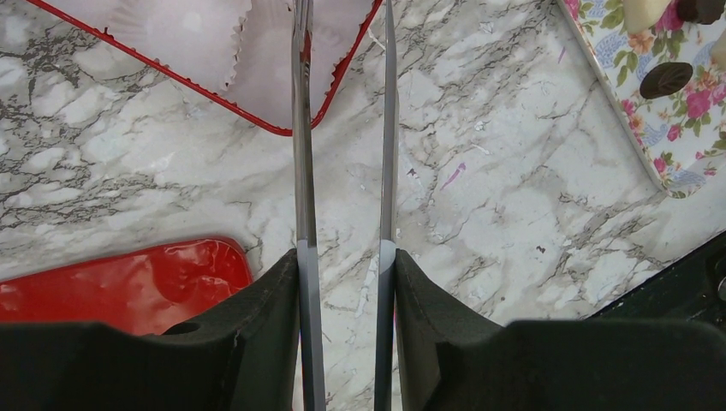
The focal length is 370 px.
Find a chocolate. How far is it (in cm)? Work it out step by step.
Position in the image: (666, 79)
Opposite edges: (661, 64), (671, 94)
Apparent span = sqrt((671 - 661)^2 + (94 - 64)^2) = 32 px
True span ≈ 2.4 cm
Depth = focal length * true span / apparent span = 370 * 2.4 / 32 = 27.8 cm
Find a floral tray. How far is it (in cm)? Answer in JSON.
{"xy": [674, 124], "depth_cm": 31.0}
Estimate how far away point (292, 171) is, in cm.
25.7
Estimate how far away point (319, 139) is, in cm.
25.5
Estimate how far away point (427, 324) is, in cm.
7.5
